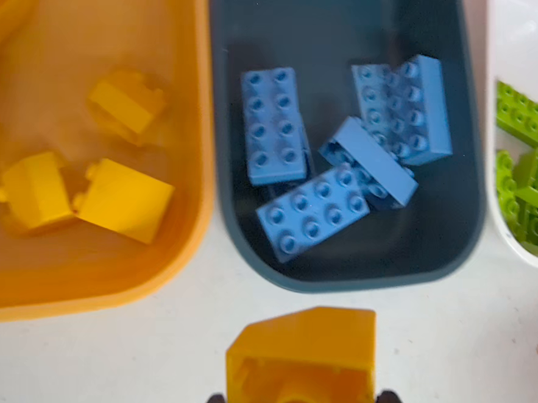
<question>If the photo is revealed on screen with a downward wipe, which of the yellow sloped brick at (303,349) or the blue bricks at (278,134) shows up first?
1. the yellow sloped brick 2. the blue bricks</question>
<answer>2</answer>
<question>In a top-to-bottom list of what's in the photo, would the yellow sloped brick at (303,349) be placed after the blue bricks at (278,134)?
1. no 2. yes</question>
<answer>2</answer>
